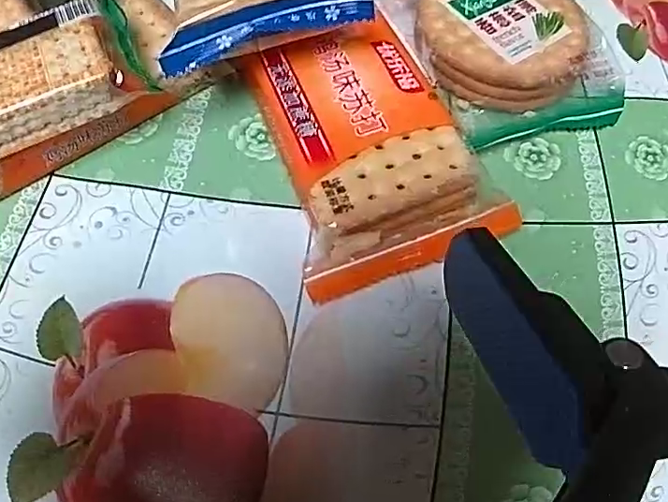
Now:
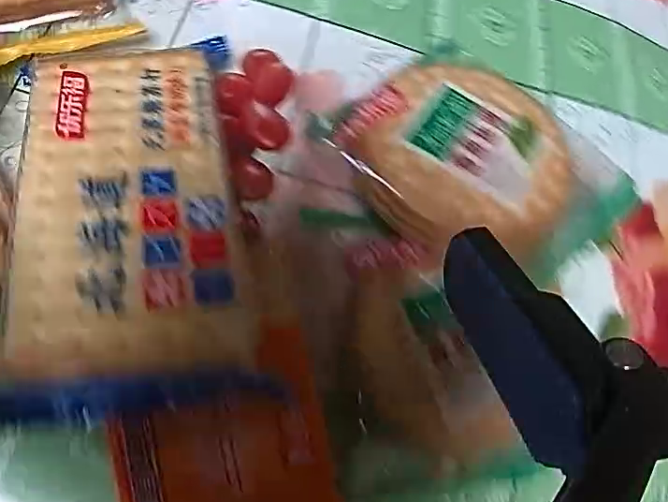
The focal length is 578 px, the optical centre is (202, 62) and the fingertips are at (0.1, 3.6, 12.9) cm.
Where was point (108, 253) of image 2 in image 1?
out of view
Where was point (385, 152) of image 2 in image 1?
out of view
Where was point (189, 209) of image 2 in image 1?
out of view
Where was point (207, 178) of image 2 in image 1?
out of view
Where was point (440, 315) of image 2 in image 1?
[479, 6]
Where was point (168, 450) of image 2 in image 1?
[312, 92]
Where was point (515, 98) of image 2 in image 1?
out of view
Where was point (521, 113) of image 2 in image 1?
out of view
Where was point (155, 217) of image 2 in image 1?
out of view
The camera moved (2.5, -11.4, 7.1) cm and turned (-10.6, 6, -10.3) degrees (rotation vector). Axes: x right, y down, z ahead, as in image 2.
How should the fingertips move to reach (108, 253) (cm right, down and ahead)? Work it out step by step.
In image 1: out of view, so can't triangulate
Estimated depth ≈ 12.6 cm
Right of the camera ≈ -2.1 cm
Down from the camera ≈ 4.4 cm
Offset = (right, down, depth) − fingertips = (-2.1, 4.4, 12.6) − (0.1, 3.6, 12.9) = (-2.2, 0.8, -0.3) cm
Is that point where the fingertips would close? maybe
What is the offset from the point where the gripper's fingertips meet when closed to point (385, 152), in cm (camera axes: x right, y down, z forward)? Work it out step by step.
In image 1: out of view, so can't triangulate
Estimated depth ≈ 16.2 cm
Right of the camera ≈ 5.4 cm
Down from the camera ≈ 2.6 cm
Offset = (right, down, depth) − fingertips = (5.4, 2.6, 16.2) − (0.1, 3.6, 12.9) = (5.3, -1.0, 3.3) cm
Is that point where the fingertips would close? no
